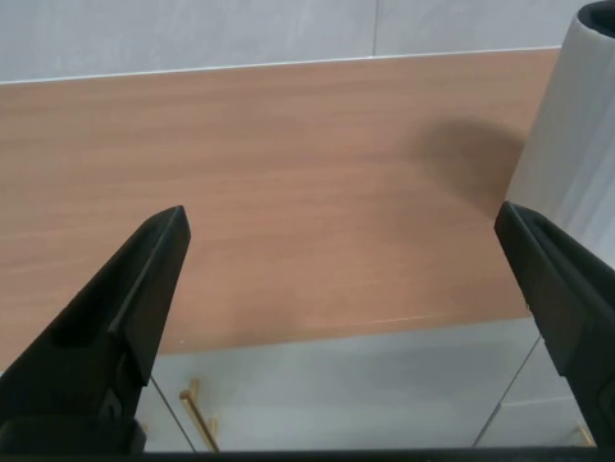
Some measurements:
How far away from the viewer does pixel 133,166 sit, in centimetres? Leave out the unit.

53.1

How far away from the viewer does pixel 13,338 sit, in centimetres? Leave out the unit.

34.3

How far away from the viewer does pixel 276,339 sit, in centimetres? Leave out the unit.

33.5

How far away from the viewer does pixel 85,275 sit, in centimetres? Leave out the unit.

39.2

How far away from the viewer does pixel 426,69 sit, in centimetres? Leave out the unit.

75.3

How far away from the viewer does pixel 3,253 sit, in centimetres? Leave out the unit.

41.9

